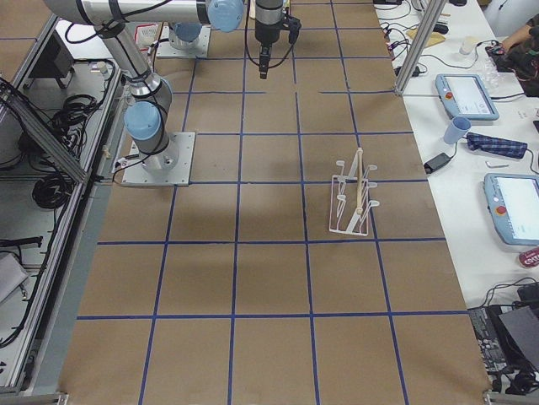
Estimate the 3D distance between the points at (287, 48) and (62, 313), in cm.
186.8
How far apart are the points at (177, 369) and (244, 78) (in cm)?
121.1
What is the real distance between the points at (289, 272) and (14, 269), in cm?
153.8
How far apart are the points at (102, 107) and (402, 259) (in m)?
2.257
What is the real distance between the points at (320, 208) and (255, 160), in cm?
32.1
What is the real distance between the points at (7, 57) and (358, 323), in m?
1.938
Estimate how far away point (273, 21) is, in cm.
85.0
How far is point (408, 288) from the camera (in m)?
0.980
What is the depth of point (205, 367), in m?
0.879
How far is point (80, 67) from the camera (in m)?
2.475
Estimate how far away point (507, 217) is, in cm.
114.9
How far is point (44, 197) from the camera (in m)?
1.904
